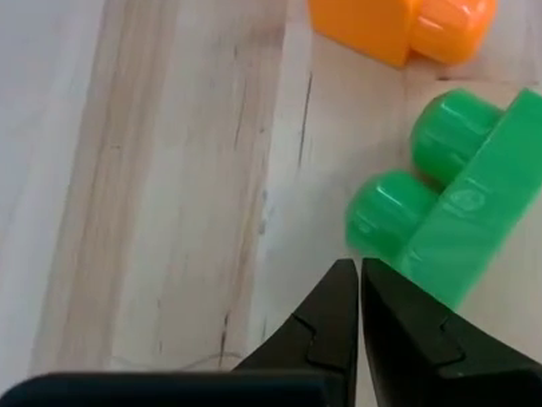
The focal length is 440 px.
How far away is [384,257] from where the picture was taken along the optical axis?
0.386ft

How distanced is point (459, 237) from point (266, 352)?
0.06m

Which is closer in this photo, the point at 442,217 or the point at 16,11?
the point at 442,217

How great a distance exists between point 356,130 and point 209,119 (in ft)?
0.17

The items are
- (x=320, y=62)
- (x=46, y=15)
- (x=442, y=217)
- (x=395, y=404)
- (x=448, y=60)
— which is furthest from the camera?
(x=46, y=15)

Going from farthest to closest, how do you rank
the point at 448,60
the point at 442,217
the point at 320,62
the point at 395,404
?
the point at 320,62
the point at 448,60
the point at 442,217
the point at 395,404

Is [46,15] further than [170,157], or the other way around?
[46,15]

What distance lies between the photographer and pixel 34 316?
15.4cm

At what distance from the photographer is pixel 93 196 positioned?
0.16 m

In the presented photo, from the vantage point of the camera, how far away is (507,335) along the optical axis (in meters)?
0.12

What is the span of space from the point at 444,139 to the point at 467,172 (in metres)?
0.01

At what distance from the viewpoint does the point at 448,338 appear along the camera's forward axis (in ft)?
0.21

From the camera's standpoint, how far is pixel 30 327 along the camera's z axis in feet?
0.50

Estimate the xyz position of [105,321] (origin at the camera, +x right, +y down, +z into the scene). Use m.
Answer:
(-0.053, 0.039, 0.148)

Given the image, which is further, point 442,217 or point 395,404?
point 442,217

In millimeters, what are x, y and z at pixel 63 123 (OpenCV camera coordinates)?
(-77, -30, 174)

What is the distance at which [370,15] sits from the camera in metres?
0.14

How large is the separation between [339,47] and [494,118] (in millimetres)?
67

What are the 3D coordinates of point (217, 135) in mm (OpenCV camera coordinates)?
(-18, -24, 159)

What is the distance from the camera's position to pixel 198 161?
0.16 meters

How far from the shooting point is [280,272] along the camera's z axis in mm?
140

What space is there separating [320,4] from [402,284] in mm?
102

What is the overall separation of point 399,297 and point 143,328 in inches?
3.72
